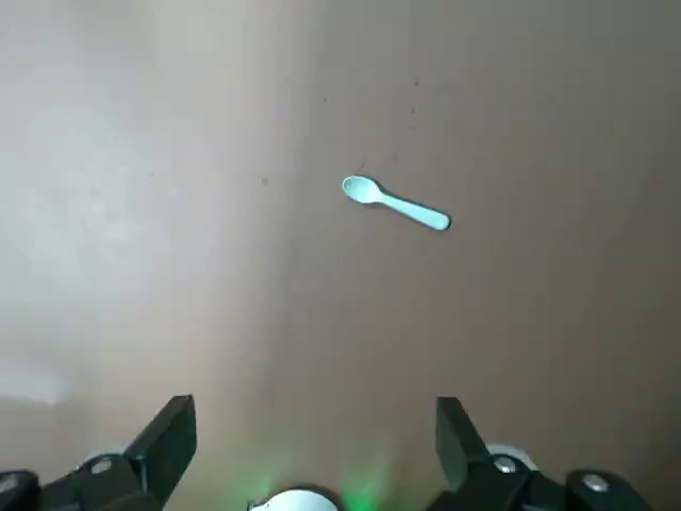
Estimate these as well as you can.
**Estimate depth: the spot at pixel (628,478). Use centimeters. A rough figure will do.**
68cm

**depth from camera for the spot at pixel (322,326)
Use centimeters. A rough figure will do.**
63cm

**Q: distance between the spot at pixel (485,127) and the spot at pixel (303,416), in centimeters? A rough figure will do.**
52cm

